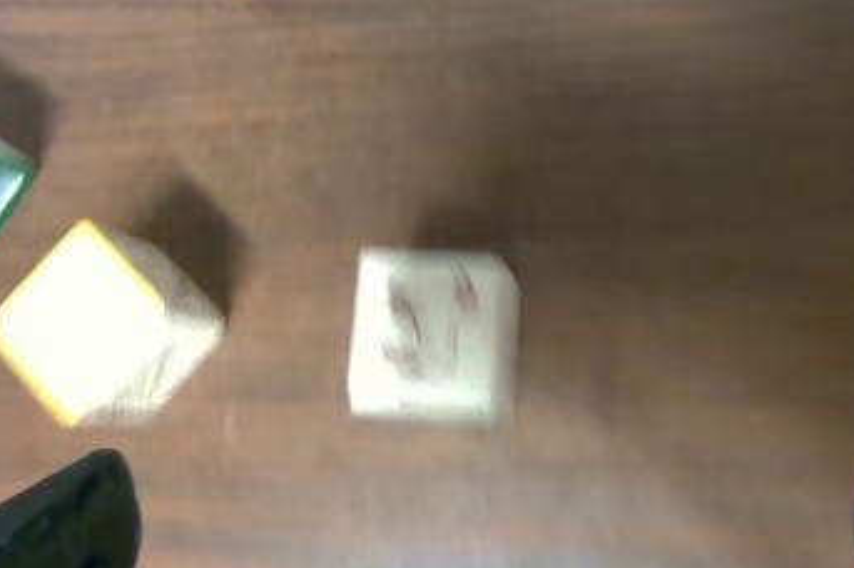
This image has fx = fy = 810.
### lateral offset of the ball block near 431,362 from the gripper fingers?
left: 10mm

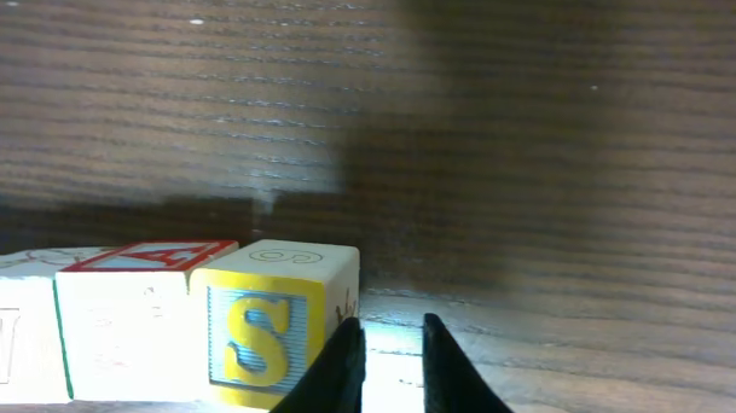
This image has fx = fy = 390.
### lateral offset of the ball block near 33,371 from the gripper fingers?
left: 76mm

